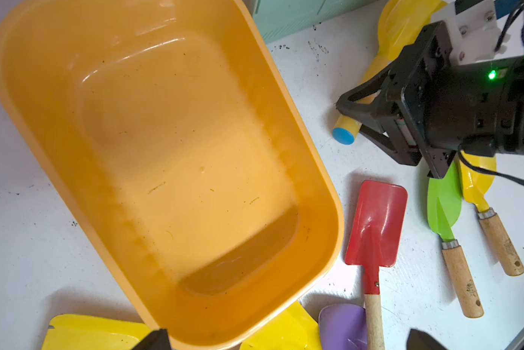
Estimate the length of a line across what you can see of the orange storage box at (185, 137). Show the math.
Physical size: about 16.4 cm
Opposite edges: (71, 210), (280, 77)
Size in pixels = sqrt((280 - 71)^2 + (210 - 77)^2) = 248 px
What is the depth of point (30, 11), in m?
0.154
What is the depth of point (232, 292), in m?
0.241
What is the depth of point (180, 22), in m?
0.219
